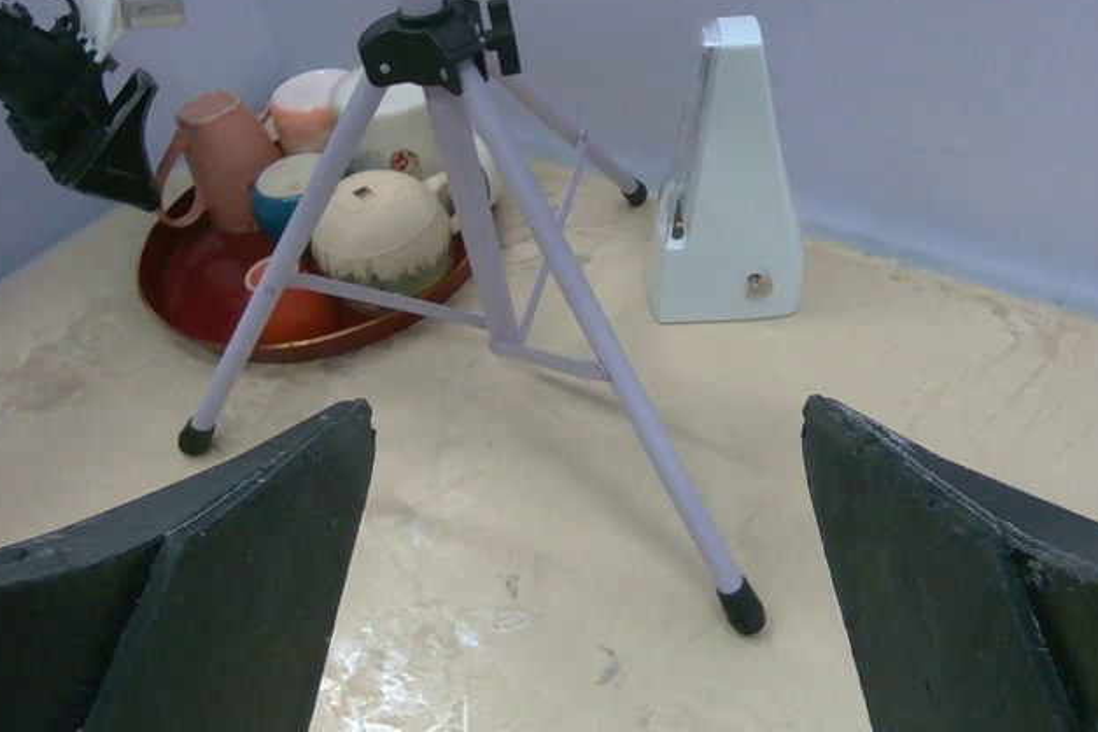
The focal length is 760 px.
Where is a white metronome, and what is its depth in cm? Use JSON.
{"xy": [727, 237], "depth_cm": 50.3}
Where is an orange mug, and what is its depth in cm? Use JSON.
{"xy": [223, 140], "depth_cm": 61.5}
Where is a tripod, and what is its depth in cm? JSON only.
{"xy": [429, 44], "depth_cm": 33.1}
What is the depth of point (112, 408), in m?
0.541
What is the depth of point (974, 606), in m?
0.083
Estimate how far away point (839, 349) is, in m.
0.522
